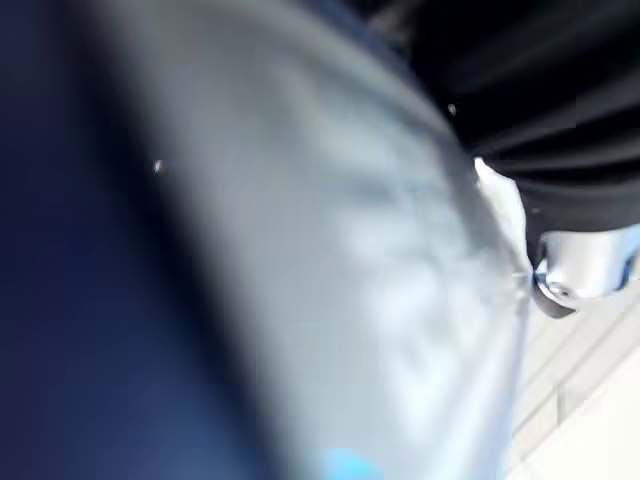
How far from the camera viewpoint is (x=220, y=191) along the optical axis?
73 millimetres

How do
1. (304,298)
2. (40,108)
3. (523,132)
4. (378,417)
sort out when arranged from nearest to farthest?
(40,108)
(304,298)
(378,417)
(523,132)

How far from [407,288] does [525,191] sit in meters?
0.120

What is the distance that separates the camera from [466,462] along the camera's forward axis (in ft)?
0.481

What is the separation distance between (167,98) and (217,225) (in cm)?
3.0

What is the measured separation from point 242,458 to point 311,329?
34 millimetres

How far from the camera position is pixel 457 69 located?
0.139 meters

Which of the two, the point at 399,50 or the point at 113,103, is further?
the point at 399,50

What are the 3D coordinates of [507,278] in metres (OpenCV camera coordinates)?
(0.109, 0.019, 0.187)

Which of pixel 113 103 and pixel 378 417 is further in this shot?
pixel 378 417

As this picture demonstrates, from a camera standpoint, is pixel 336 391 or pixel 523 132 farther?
pixel 523 132

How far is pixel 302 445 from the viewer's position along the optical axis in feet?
0.242

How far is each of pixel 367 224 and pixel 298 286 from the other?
0.043m

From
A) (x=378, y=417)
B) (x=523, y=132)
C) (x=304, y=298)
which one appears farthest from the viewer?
(x=523, y=132)

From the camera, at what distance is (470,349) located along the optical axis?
0.152 m

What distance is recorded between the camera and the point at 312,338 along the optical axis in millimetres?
86

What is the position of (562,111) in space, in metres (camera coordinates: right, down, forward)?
(0.113, -0.066, 0.148)

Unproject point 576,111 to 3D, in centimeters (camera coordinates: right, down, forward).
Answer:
(11.4, -6.2, 14.1)

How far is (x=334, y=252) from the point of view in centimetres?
9.9

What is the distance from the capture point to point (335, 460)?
0.314 ft

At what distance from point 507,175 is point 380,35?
0.140 m

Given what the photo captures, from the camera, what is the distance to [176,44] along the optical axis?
7.2cm
